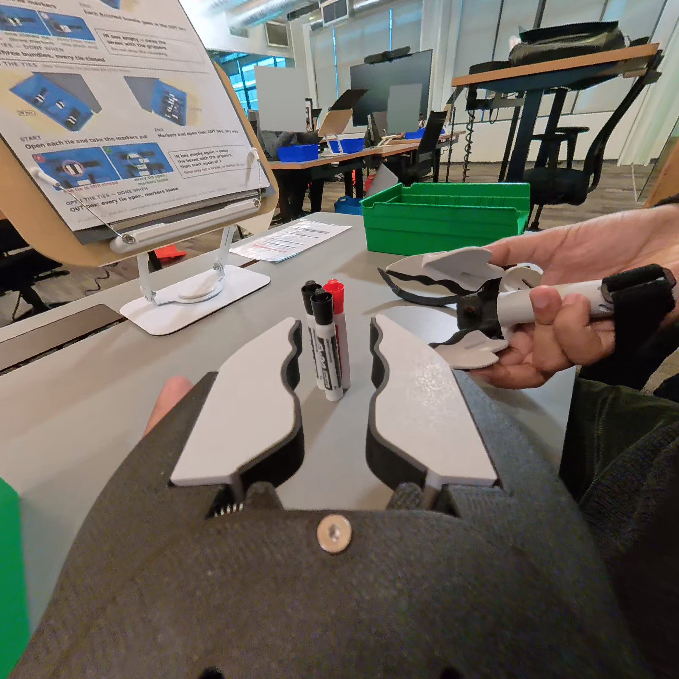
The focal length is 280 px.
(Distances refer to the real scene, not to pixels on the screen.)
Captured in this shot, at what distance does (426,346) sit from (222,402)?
0.235ft

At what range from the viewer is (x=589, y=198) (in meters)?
3.427

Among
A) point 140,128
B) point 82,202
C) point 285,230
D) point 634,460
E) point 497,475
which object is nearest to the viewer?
point 497,475

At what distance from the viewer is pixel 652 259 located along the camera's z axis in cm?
17.4

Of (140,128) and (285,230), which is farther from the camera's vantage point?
(285,230)

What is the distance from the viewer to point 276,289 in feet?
1.690

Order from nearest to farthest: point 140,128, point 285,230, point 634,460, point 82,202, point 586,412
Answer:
point 634,460 → point 82,202 → point 586,412 → point 140,128 → point 285,230

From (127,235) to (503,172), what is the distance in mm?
3411

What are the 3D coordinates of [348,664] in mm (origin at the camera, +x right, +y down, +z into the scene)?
(1, 43, 37)

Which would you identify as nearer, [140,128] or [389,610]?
[389,610]

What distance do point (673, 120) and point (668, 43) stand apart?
98.6 cm

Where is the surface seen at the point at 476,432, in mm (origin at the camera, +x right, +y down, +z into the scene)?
(35, 24, 73)

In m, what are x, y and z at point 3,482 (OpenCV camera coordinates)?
(-0.263, 0.112, 0.223)

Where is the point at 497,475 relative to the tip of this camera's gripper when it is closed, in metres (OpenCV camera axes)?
(0.037, 0.039, -0.081)

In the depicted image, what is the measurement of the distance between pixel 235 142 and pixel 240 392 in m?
0.489

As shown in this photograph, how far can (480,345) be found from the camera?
23.0cm

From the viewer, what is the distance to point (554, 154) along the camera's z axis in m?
1.753

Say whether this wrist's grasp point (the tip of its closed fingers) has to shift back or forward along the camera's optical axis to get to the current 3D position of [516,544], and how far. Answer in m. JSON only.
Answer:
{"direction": "back", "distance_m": 0.093}

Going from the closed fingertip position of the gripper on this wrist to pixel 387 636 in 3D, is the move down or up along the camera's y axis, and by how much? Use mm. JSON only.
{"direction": "down", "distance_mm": 50}

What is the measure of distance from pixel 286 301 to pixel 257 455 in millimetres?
423

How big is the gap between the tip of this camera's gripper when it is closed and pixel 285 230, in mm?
743

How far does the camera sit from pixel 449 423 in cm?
7.5

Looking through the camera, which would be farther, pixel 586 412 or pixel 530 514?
pixel 586 412

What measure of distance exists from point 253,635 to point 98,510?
41 mm

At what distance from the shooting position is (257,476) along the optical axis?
66 mm

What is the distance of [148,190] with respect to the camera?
35.0 cm

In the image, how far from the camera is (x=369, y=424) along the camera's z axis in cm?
7.5
